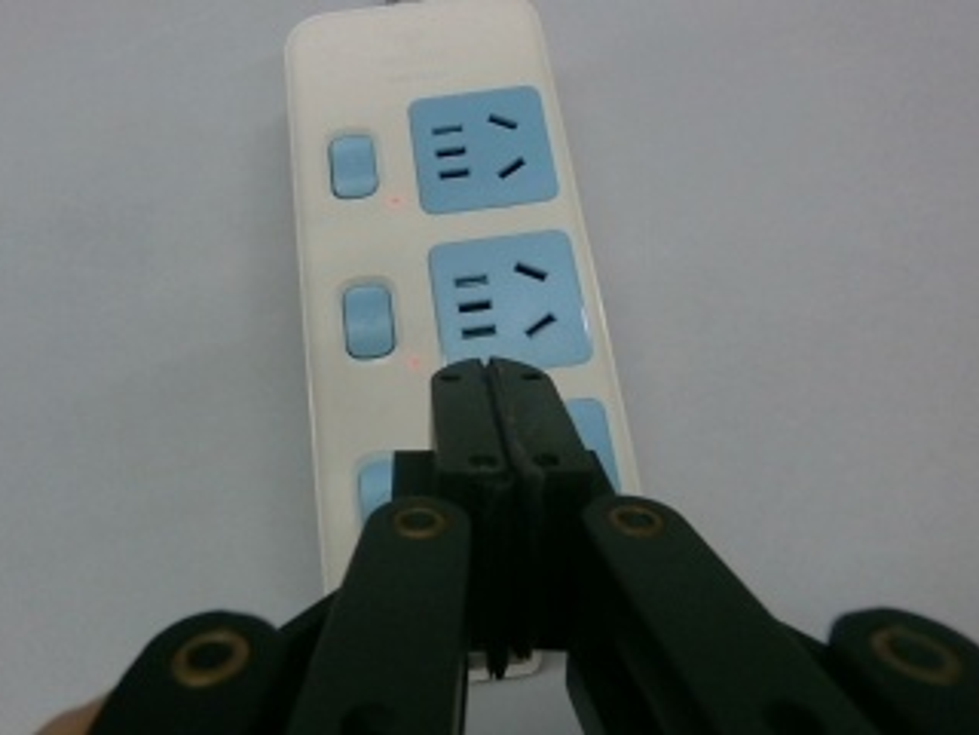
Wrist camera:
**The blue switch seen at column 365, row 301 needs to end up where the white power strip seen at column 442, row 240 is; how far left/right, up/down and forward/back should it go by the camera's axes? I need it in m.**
right by 0.018, up by 0.015, forward by 0.004

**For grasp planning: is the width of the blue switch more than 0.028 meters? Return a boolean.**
False

